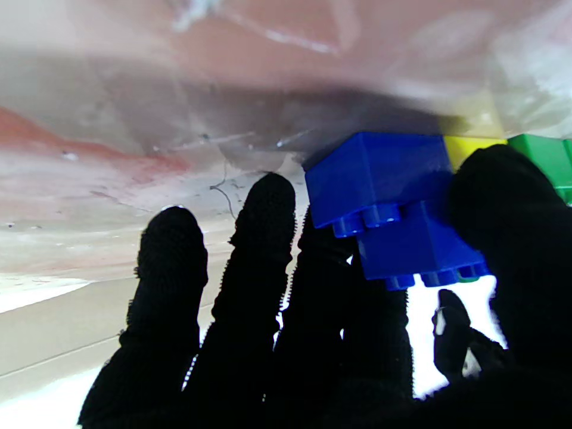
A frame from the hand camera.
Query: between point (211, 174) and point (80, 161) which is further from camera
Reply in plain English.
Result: Of point (211, 174) and point (80, 161), the more distant from the viewpoint is point (211, 174).
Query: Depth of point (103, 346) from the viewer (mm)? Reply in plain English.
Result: The camera is separated from point (103, 346) by 356 millimeters.
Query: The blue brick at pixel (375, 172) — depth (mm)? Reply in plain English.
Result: The camera's distance to the blue brick at pixel (375, 172) comes out to 78 millimeters.
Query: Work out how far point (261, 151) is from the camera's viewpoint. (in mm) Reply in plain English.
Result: The photo places point (261, 151) at a depth of 86 millimeters.
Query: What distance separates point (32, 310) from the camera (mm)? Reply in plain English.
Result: Point (32, 310) has a depth from the camera of 344 millimeters.
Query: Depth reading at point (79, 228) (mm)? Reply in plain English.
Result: Point (79, 228) sits 133 millimeters from the camera.
